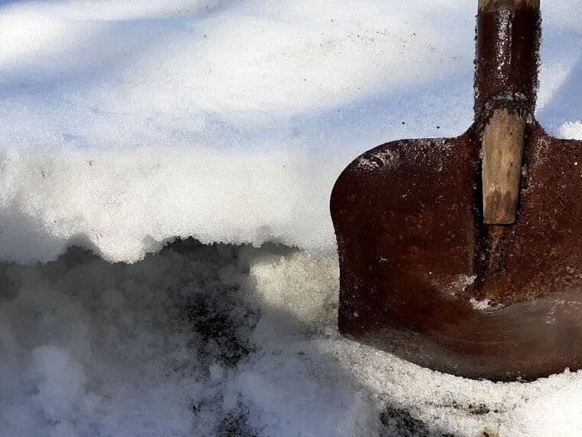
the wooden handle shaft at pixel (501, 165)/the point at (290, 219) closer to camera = wooden handle shaft at pixel (501, 165)
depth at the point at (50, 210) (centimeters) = 66.3
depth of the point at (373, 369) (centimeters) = 69.7
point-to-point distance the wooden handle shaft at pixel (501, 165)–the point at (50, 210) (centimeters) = 35.1
